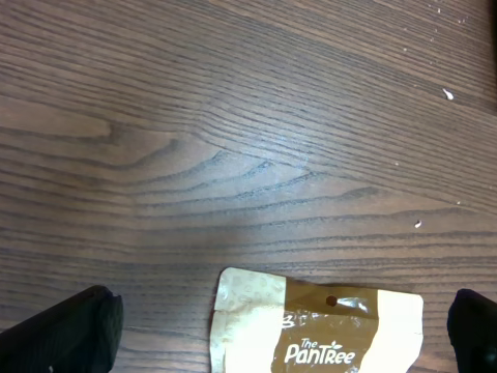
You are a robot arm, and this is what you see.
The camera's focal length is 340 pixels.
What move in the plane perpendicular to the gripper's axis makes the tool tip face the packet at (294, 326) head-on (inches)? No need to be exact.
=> Right by 0 inches, then down by 4 inches.
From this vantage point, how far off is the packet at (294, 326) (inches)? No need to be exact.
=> 9 inches.
